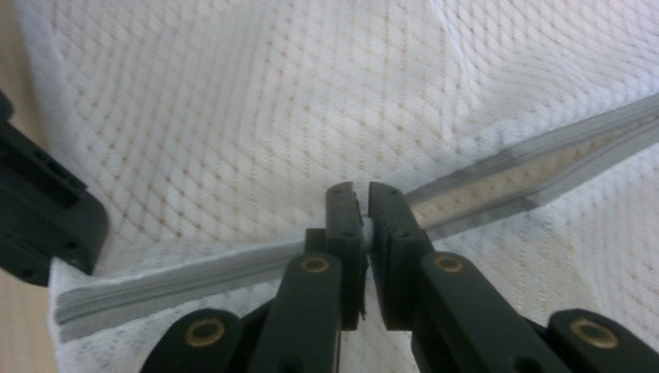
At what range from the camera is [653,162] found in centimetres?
12.7

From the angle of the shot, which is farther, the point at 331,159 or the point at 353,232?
the point at 331,159

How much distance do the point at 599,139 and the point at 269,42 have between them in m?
0.135

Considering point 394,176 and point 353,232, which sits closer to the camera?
point 353,232

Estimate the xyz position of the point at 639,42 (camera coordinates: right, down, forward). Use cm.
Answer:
(12.6, -5.8, 13.6)

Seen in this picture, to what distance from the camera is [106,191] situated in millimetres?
128

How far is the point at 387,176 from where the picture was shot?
115mm

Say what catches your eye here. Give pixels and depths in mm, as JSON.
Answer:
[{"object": "grey zipper", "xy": [498, 182], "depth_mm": 113}]

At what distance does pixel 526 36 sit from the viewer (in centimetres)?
14.0

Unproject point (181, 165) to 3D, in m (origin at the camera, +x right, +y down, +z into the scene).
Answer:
(-0.057, -0.008, 0.130)

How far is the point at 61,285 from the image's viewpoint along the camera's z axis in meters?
0.086

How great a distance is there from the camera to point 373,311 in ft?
0.334

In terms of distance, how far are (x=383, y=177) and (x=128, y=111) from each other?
106mm

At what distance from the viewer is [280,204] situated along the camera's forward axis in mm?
125

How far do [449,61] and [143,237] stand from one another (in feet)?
0.429

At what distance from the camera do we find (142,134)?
0.134 metres

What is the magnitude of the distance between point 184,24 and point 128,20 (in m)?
0.025

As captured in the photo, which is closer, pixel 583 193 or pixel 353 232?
pixel 353 232
